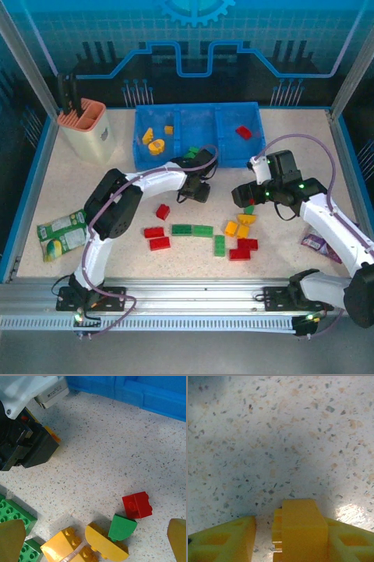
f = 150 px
- Could you estimate how far the spot at pixel (345, 524) is from the camera?
- Estimated at 77 mm.
- What's the depth to the yellow brick at (300, 531)?
- The camera is 63 mm from the yellow brick at (300, 531).
- What is the distance between the camera and the spot at pixel (295, 445)?
- 87 mm or so.
- What is the distance between the camera and the spot at pixel (245, 389)?
- 82 mm or so.
- Is it the case that the spot at pixel (323, 548) lies farther from the camera than the spot at pixel (362, 472)?
- Nope
- Distance of the spot at pixel (226, 429) from camera < 100 mm?
- Yep
